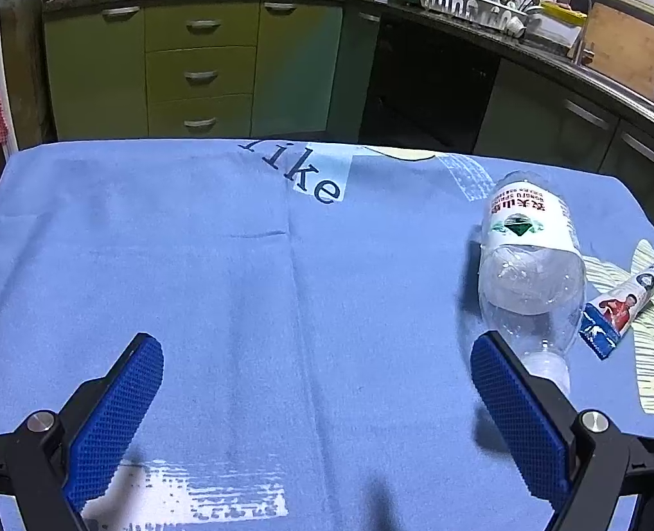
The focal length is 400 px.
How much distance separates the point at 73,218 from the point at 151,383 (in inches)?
7.38

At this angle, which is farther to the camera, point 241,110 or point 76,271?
point 241,110

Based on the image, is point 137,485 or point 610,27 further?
point 610,27

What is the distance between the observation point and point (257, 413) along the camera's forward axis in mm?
164

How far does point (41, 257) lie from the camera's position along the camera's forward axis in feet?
0.666

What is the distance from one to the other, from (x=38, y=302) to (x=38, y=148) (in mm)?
161

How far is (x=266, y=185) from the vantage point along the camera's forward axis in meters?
0.278

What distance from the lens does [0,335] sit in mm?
158

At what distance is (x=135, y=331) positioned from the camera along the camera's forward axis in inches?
7.18

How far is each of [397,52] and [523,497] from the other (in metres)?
1.487

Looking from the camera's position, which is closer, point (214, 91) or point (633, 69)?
point (633, 69)

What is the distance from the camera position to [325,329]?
205 mm

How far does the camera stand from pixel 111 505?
0.387 feet

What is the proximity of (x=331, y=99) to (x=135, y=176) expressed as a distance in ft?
5.599

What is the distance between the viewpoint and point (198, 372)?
6.83 inches

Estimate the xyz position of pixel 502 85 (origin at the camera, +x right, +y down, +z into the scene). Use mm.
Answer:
(511, -505, 975)

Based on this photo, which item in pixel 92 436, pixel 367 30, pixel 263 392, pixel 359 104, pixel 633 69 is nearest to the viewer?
pixel 92 436

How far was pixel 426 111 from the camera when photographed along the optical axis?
1288 millimetres

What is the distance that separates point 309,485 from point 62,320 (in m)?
0.149

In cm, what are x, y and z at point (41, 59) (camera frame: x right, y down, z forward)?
(-107.3, -75.1, 104.5)

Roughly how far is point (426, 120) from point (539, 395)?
136.8cm

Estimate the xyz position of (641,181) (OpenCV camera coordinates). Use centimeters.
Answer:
(73.3, -17.4, 68.7)

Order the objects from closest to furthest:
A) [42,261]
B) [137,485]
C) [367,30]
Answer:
1. [137,485]
2. [42,261]
3. [367,30]
